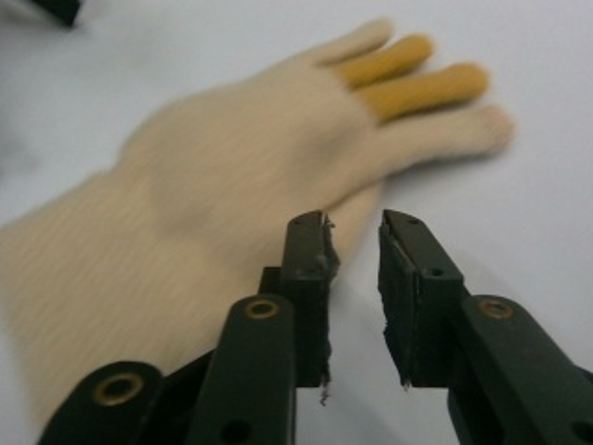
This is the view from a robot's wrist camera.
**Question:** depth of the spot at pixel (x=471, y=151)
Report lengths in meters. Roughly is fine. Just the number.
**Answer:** 0.15

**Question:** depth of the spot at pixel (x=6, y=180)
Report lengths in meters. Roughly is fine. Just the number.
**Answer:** 0.17

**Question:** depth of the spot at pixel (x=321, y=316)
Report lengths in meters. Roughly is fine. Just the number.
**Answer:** 0.08

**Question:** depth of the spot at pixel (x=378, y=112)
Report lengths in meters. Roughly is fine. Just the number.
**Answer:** 0.16

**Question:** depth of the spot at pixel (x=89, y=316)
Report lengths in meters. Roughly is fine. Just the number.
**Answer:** 0.12

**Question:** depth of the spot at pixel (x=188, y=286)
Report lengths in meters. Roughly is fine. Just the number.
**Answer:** 0.12

